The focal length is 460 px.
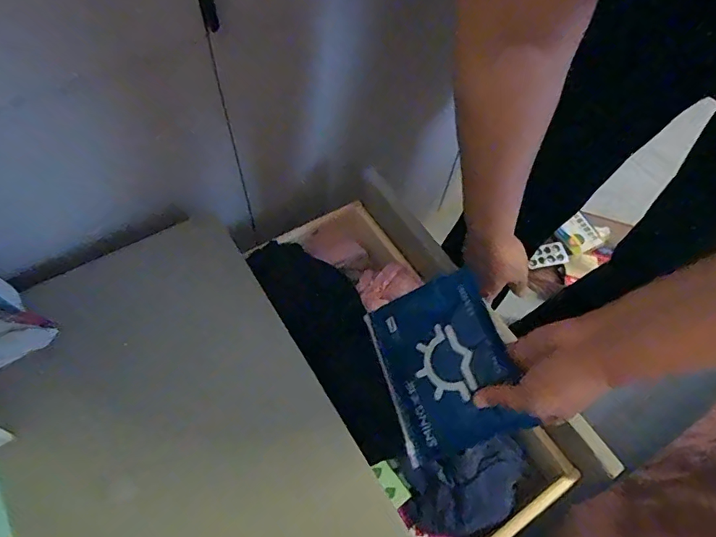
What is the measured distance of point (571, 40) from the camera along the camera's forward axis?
1.060 feet

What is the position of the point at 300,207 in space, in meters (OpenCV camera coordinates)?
(-0.085, -0.090, 0.684)

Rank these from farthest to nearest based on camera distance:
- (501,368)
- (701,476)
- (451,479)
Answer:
(701,476)
(451,479)
(501,368)

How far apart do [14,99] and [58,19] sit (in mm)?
77

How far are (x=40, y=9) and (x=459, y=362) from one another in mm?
425

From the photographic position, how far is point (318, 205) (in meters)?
0.706

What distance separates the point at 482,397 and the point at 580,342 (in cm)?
9.7

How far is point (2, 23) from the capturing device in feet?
1.021

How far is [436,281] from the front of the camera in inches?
18.18

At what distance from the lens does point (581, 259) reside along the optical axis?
106.6 cm

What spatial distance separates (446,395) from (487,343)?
0.203 ft

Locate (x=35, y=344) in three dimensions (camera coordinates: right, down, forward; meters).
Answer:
(-0.306, 0.072, 0.440)

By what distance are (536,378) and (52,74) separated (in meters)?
0.465

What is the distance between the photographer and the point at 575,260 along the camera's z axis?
1068mm

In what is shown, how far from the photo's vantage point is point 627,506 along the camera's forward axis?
594 mm

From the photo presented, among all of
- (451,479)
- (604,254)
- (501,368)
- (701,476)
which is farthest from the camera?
(604,254)

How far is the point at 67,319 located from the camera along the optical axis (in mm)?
471

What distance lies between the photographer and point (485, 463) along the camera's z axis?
19.05 inches

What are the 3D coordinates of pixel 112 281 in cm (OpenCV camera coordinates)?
(-26.3, 1.3, 49.9)

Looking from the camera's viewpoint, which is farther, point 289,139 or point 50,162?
point 289,139

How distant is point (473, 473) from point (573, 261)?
0.737 m

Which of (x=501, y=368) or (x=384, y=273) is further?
(x=384, y=273)

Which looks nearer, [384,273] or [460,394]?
[460,394]
